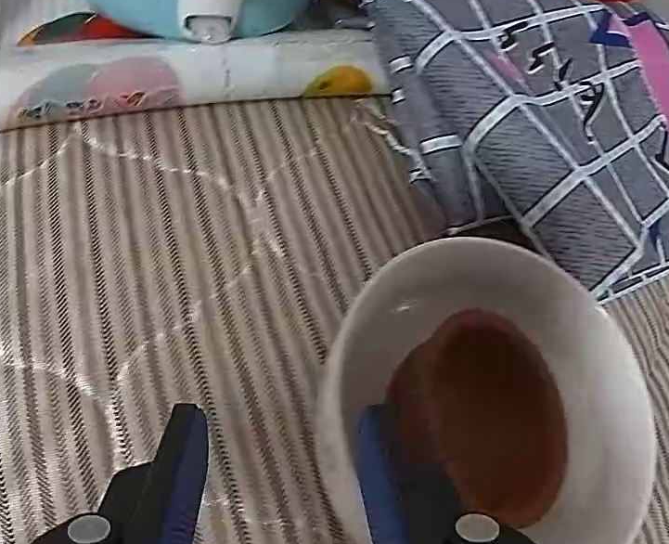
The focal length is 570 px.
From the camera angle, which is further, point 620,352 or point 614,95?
point 614,95

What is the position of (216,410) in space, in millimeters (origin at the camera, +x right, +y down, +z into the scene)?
(-42, 50, 197)

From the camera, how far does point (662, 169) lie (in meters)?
0.309

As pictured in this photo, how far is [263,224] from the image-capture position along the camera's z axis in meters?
0.244

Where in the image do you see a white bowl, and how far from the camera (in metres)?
(602, 356), 0.193 metres

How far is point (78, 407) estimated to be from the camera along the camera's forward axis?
0.600ft

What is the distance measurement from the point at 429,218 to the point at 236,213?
0.306 feet

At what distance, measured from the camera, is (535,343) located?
0.671ft

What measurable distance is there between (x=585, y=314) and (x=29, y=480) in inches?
8.10

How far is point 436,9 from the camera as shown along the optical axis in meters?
0.250

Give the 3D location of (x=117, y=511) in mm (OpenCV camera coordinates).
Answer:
(-33, 38, 79)

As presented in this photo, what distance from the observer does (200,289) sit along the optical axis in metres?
0.220

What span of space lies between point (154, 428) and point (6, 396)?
0.182 ft

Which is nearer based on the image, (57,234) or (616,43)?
(57,234)

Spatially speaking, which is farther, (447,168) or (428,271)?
(447,168)

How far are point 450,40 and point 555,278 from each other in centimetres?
12.0

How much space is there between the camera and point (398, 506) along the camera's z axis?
0.279ft

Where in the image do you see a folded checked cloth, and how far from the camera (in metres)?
[570,115], 0.286 metres

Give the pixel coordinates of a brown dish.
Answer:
[495,421]

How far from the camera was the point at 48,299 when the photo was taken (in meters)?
0.199
